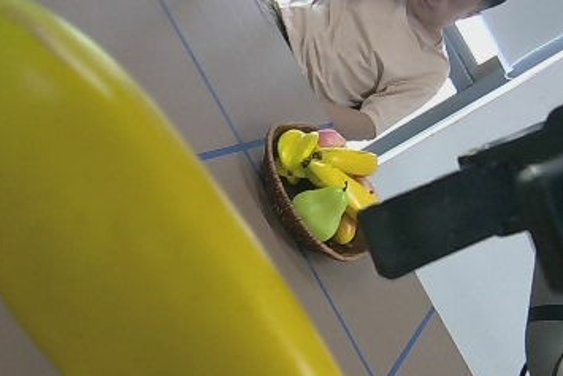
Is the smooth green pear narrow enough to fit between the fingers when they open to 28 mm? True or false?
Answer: false
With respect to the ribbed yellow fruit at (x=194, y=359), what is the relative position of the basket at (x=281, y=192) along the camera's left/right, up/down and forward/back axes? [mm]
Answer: right 27, then up 87, then forward 902
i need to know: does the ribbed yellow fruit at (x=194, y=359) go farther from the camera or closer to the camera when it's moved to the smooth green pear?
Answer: farther
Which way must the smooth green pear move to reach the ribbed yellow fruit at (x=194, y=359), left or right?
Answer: left
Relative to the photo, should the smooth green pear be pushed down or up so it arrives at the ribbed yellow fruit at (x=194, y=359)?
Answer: down
